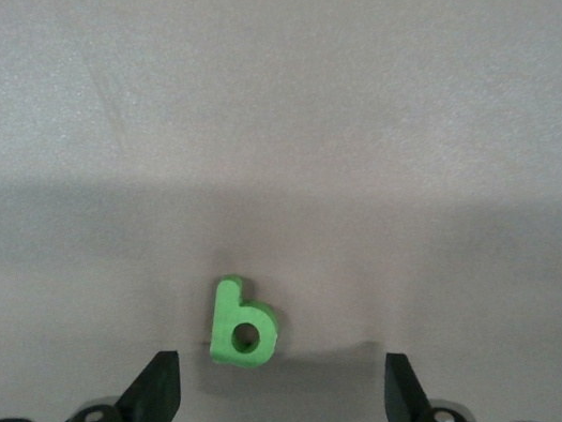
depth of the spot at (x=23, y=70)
6.1 inches.
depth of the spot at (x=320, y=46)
5.8 inches.
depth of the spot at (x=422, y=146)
5.8 inches.
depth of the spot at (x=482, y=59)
5.6 inches.
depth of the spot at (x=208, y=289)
6.2 inches.
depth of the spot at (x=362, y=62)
5.7 inches.
